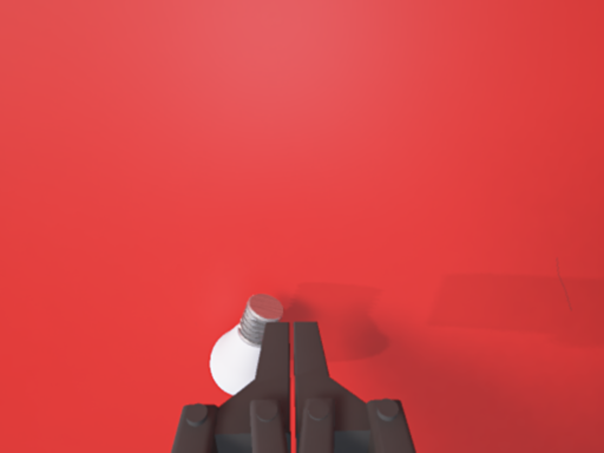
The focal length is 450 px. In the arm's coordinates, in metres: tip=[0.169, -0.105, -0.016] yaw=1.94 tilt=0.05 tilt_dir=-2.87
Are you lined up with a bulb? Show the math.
Bulb: pixel (243, 343)
Where the gripper would land: (290, 292)
Gap right in the picture ≈ -0.014 m
Gap up in the picture ≈ -0.006 m
Picture right, in the arm's axes = (cos(yaw), sin(yaw)) = (cos(1.94), sin(1.94)) = (-0.361, 0.933)
Picture up, in the arm's axes = (-sin(yaw), cos(yaw)) = (-0.933, -0.361)
Move = gap right × picture right + gap up × picture up = -0.014 × (-0.361, 0.933) + (-0.006) × (-0.933, -0.361) = (0.011, -0.011) m
Goal = tip + move = (0.169, -0.105) + (0.011, -0.011) = (0.180, -0.116) m
Distance to move = √(0.011² + (-0.011)²) = 0.016 m
Lined up (within 0.02 m)? 0.016 < 0.02, so yes
